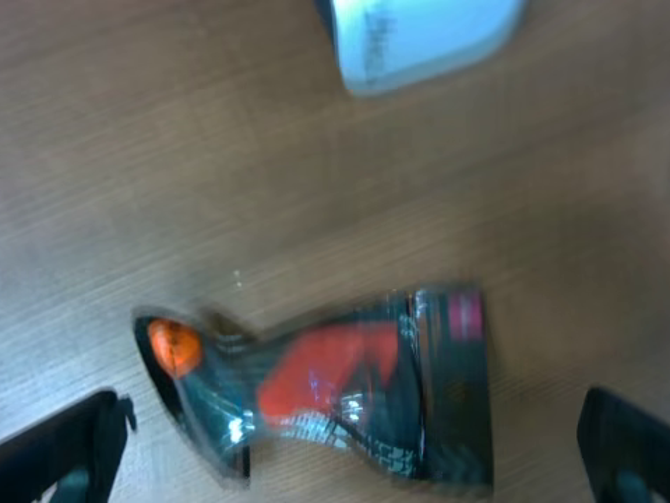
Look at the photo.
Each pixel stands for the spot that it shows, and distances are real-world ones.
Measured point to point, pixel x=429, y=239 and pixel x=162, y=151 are 13.2 cm apart.
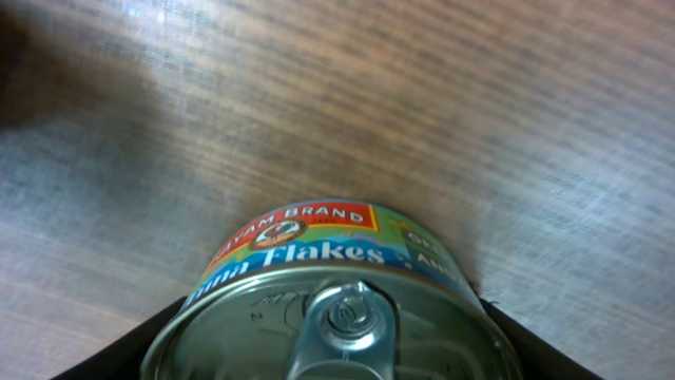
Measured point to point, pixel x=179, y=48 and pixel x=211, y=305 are 5.6 cm apart.
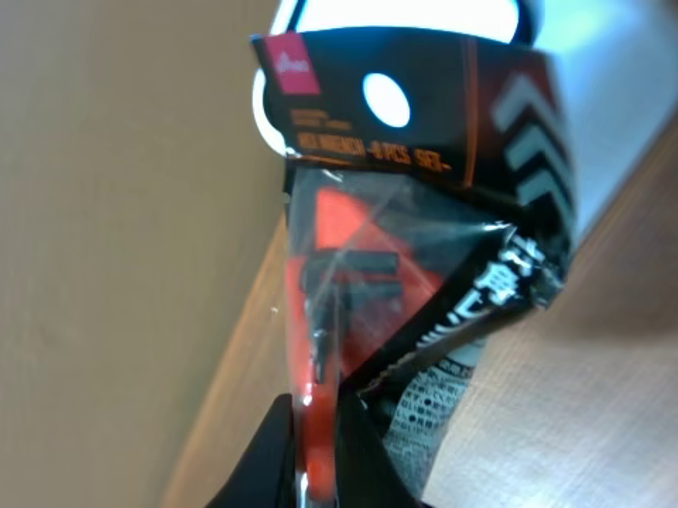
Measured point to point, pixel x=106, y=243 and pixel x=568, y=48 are 25.3 cm apart.
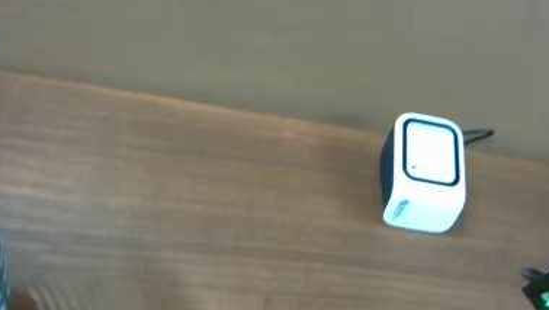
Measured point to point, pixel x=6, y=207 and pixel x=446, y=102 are 56.8 cm apart.
